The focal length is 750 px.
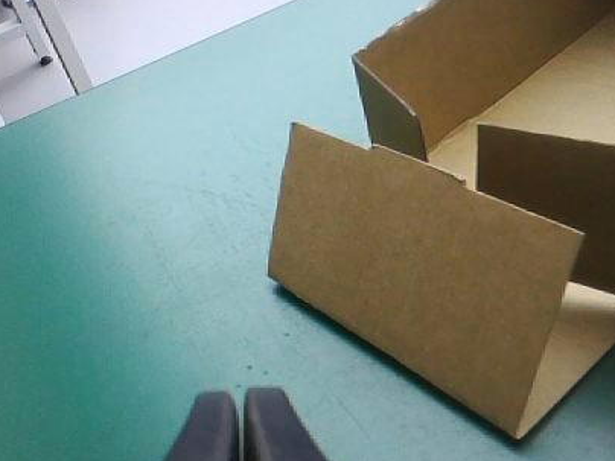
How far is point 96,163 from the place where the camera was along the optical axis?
25.07 inches

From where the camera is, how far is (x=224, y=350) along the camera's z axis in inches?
17.36

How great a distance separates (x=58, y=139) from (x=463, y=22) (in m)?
0.38

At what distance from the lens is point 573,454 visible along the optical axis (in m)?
0.35

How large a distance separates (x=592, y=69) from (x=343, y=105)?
18.1cm

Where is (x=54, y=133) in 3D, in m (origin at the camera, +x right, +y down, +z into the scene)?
(-0.240, -0.093, 0.696)

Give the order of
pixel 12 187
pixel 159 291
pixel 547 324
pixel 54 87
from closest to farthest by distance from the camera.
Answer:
pixel 547 324 → pixel 159 291 → pixel 12 187 → pixel 54 87

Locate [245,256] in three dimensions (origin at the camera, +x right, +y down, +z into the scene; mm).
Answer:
(-41, 17, 501)

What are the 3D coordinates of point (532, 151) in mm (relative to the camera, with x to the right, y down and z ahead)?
(102, -36, 361)

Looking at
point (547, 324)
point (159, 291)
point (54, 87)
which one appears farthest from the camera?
point (54, 87)

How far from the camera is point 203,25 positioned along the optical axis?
2.60 metres

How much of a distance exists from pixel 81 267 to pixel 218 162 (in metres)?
0.14

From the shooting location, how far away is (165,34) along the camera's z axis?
2.62 m

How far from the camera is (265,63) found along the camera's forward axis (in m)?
0.70

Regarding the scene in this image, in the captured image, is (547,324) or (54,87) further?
(54,87)

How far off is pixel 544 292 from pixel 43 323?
32.2 centimetres

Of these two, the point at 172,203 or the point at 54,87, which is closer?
the point at 172,203

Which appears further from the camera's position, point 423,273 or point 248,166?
point 248,166

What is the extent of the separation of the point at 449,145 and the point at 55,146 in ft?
1.17

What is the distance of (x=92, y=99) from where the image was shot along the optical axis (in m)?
0.73

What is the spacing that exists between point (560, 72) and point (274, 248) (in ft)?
0.86

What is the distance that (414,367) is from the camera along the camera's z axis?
1.301ft

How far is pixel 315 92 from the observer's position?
64.4 centimetres
